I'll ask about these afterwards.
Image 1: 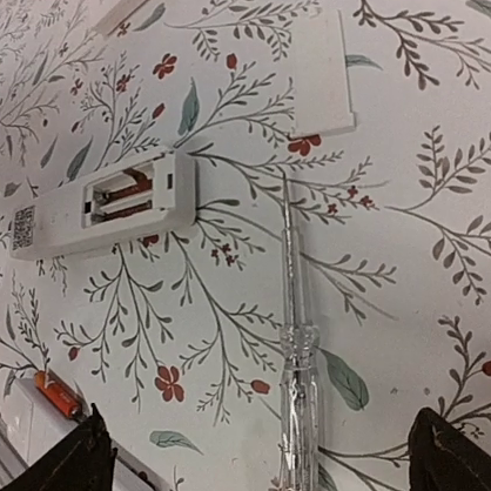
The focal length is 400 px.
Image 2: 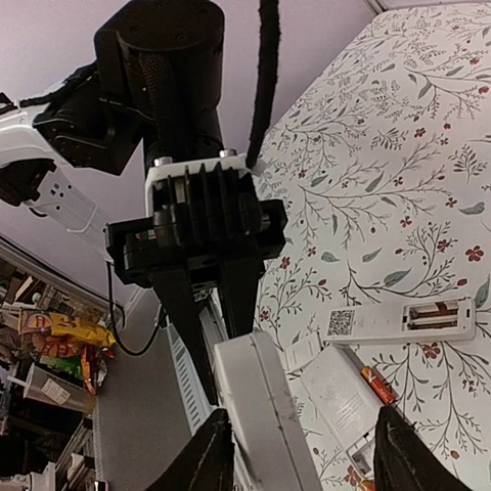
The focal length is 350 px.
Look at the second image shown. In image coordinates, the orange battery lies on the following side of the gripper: right.
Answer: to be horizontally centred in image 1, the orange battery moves right.
